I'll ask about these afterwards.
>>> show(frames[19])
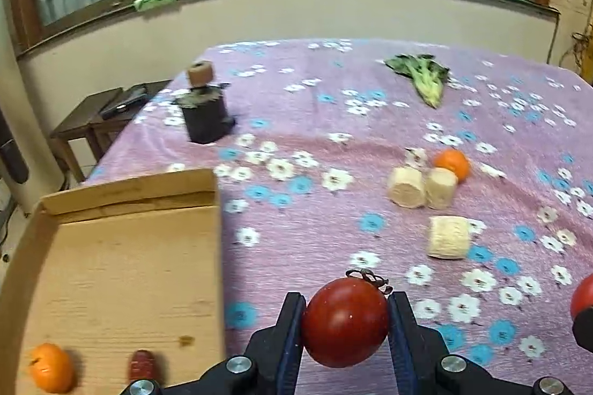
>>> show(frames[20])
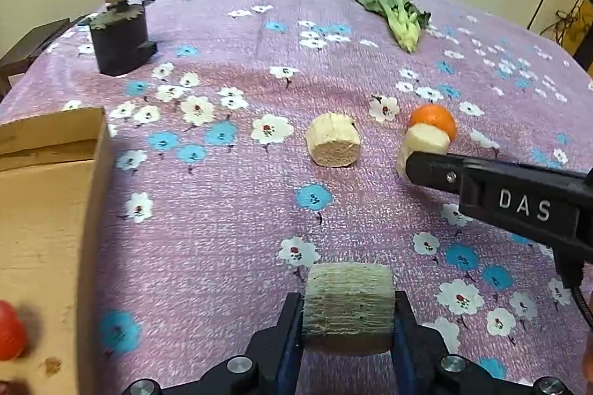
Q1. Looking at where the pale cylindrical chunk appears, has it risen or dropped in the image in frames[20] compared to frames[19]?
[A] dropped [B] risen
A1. A

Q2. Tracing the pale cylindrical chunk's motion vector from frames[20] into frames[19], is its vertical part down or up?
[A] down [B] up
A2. B

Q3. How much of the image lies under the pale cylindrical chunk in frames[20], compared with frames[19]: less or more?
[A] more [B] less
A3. B

